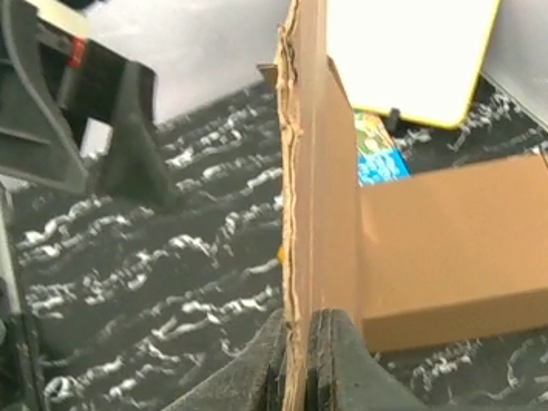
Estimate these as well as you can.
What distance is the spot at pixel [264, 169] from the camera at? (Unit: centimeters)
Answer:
86.0 cm
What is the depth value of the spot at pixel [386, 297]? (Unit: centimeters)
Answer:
60.3 cm
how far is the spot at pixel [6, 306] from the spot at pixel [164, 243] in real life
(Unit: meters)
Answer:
0.209 m
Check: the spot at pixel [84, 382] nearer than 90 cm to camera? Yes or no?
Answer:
Yes
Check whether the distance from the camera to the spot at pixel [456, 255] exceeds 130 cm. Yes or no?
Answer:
No
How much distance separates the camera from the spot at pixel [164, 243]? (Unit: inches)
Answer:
31.8 in
